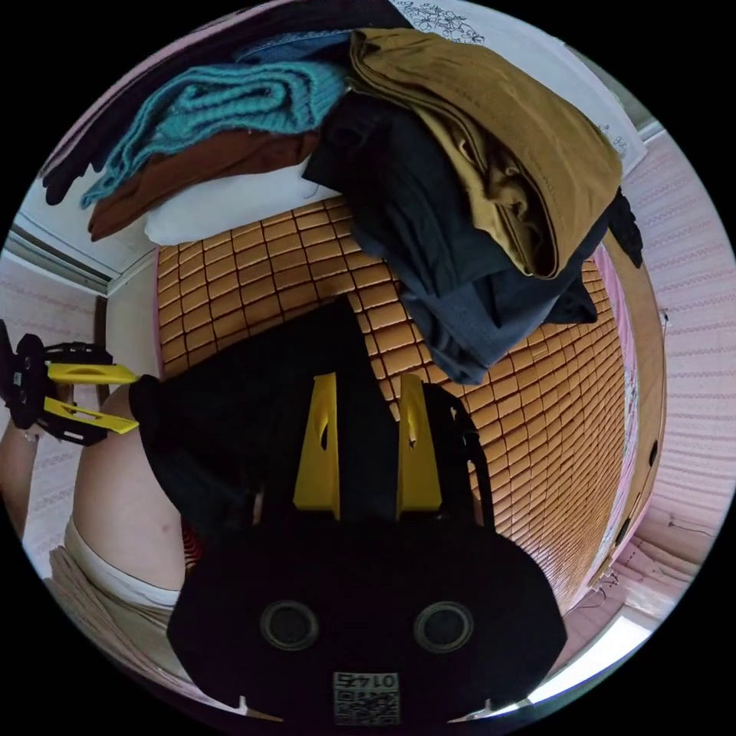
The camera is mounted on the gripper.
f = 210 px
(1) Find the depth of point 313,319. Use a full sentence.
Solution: Looking through the camera, point 313,319 is about 0.236 m away.
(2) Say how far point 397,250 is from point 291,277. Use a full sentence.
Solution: The actual distance between point 397,250 and point 291,277 is close to 0.141 m.
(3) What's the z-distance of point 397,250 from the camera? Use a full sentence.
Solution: From the lens, point 397,250 is about 0.168 m away.
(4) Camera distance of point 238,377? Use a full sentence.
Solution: The range from the camera to point 238,377 is 0.224 m.
